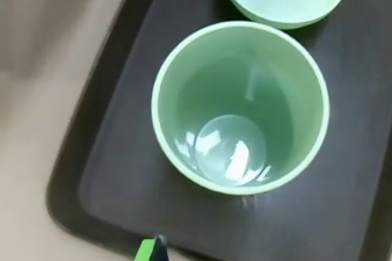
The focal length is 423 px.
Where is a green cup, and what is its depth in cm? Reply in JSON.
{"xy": [240, 108], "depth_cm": 34.3}
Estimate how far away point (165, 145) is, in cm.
19.5
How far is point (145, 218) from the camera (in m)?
0.337
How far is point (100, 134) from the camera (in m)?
0.352
